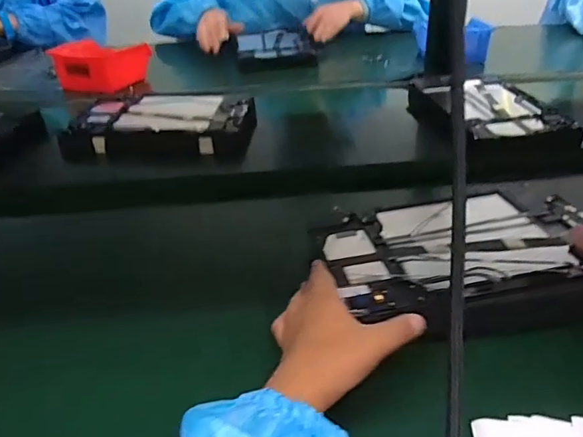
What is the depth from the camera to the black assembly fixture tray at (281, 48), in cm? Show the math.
Edge pixels: (236, 55), (315, 47)
True span across the view ≈ 16.1 cm
Apparent span = √((315 - 236)² + (55 - 47)²) = 79 px
Focal length ≈ 490 px
Distance = focal length · true span / apparent span = 490 · 16.1 / 79 = 99.9 cm
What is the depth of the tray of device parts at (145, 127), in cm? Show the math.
Edge pixels: (62, 131), (255, 130)
True span across the view ≈ 27.7 cm
Apparent span = √((255 - 62)² + (131 - 130)²) = 193 px
Distance = focal length · true span / apparent span = 490 · 27.7 / 193 = 70.3 cm
